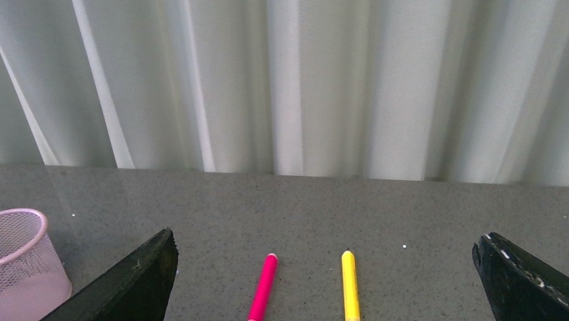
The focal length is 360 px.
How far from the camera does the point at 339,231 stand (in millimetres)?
500

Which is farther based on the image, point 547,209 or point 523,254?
point 547,209

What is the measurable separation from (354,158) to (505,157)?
0.25 meters

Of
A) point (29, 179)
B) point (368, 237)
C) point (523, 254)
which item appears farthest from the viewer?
point (29, 179)

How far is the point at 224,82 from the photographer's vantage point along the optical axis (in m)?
0.58

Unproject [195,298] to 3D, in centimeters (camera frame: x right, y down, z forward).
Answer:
(-10.1, 15.7, 40.7)

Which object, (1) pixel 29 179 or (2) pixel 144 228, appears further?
(1) pixel 29 179

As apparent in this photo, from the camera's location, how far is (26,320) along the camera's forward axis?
373 millimetres

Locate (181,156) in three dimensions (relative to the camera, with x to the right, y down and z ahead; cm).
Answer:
(-20.0, -0.8, 70.6)

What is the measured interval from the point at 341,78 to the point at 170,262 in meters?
0.52

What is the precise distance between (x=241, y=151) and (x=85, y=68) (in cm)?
29.9

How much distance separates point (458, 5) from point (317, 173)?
0.34 meters

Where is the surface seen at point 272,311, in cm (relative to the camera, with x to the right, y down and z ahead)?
(-1.3, 16.3, 38.7)

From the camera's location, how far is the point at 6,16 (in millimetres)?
549

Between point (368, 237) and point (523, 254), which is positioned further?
point (368, 237)

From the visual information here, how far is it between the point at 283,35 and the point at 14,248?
0.42 meters

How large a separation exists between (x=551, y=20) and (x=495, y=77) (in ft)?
0.31

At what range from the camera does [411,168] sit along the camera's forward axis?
24.35 inches

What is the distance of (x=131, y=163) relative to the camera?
676 mm

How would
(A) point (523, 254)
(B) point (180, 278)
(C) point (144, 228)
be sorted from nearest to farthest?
(A) point (523, 254) → (B) point (180, 278) → (C) point (144, 228)

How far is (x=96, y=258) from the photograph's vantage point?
0.47 metres

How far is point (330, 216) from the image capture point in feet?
1.75

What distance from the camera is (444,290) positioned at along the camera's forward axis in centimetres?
40.2
